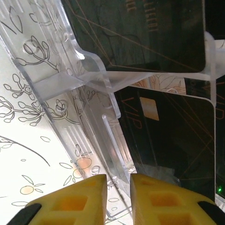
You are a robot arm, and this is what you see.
Point (15, 54) is at a depth of 9.5 cm.
A straight line from point (33, 113) to point (18, 70) would be 2.6 cm long.
The estimated depth of point (137, 201) from the camera is 6.6 cm.
Between point (22, 69) and point (57, 131), the one closer to the camera is point (22, 69).
